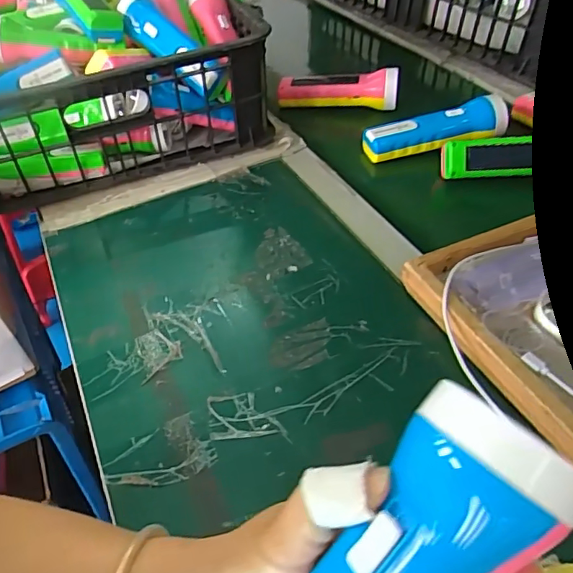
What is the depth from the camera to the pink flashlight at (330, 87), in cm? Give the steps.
Edges: (277, 89), (398, 89)
Real span parallel to the image plane ≈ 16.8 cm
Span in the image = 398 - 277 = 121 px
Focal length ≈ 520 px
Distance = focal length * real span / span in the image = 520 * 16.8 / 121 = 72.2 cm
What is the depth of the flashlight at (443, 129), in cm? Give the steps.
Edges: (361, 145), (509, 112)
Real span parallel to the image plane ≈ 18.1 cm
Span in the image = sqrt((509 - 361)^2 + (145 - 112)^2) = 152 px
Distance = focal length * real span / span in the image = 520 * 18.1 / 152 = 61.9 cm
